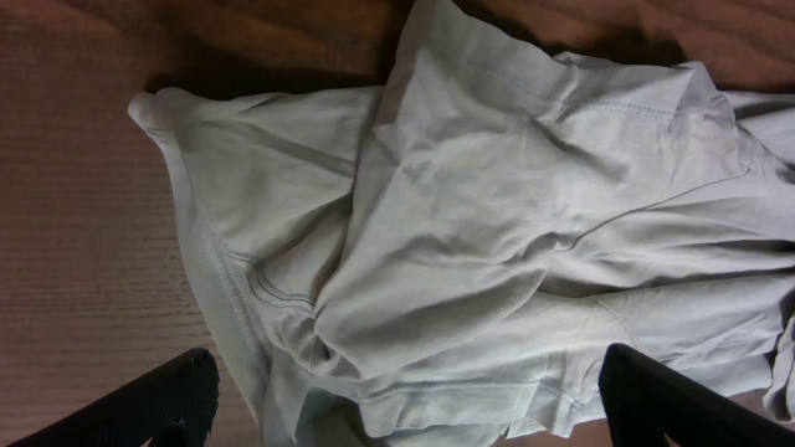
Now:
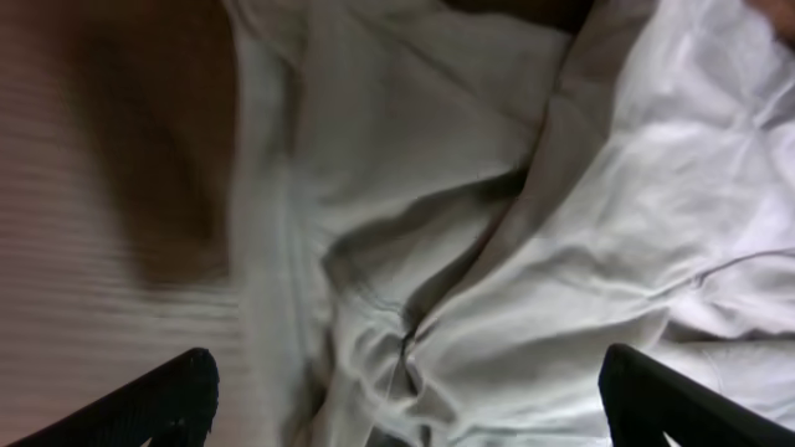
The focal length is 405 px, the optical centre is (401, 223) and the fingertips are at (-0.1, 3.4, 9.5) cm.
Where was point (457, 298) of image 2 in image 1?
[333, 285]
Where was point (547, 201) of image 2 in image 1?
[367, 211]
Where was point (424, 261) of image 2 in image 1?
[303, 263]
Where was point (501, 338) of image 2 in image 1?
[387, 310]
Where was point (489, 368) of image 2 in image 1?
[380, 333]
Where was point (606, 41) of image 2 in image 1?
[394, 94]
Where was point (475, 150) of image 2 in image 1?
[318, 185]
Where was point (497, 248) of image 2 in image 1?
[347, 247]
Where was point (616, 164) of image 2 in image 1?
[430, 172]
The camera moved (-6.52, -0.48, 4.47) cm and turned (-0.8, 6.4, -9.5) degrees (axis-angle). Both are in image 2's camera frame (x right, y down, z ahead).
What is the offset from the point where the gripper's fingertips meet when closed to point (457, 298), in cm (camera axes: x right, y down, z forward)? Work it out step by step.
In image 1: (333, 285)
Lens distortion: small
Without the rotation = (333, 285) rotated by (0.8, -6.4, 9.5) degrees = (277, 265)
Parallax in x = 277 - 457 = -180 px
Pixels from centre = 277 - 401 = -124 px
Depth = (focal length × move right - pixels from centre × move ahead) / parallax = (405 × (-6.52) - (-124) × 4.47) / (-180) = (-2640.6 - (-554.28)) / (-180) = -2086.32 / (-180) = 11.6 cm
Right of the camera = (x - centre x) × depth / focal length = (457 - 401) × 11.6 / 405 = 1.6 cm
Down from the camera = (y - centre y) × depth / focal length = (298 - 223) × 11.6 / 405 = 2.1 cm
Offset = (right, down, depth) - fingertips = (1.6, 2.1, 11.6) - (-0.1, 3.4, 9.5) = (1.7, -1.3, 2.1) cm
Between the fingers? no
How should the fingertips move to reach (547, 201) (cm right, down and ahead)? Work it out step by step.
In image 1: (367, 211)
Lens distortion: small
Without the rotation = (367, 211) rotated by (0.8, -6.4, 9.5) degrees = (324, 196)
Parallax in x = 324 - 547 = -223 px
Pixels from centre = 324 - 401 = -77 px
Depth = (focal length × move right - pixels from centre × move ahead) / parallax = (405 × (-6.52) - (-77) × 4.47) / (-223) = (-2640.6 - (-344.19)) / (-223) = -2296.41 / (-223) = 10.3 cm
Right of the camera = (x - centre x) × depth / focal length = (547 - 401) × 10.3 / 405 = 3.7 cm
Down from the camera = (y - centre y) × depth / focal length = (201 - 223) × 10.3 / 405 = -0.6 cm
Offset = (right, down, depth) - fingertips = (3.7, -0.6, 10.3) - (-0.1, 3.4, 9.5) = (3.8, -4.0, 0.8) cm
Between the fingers? no
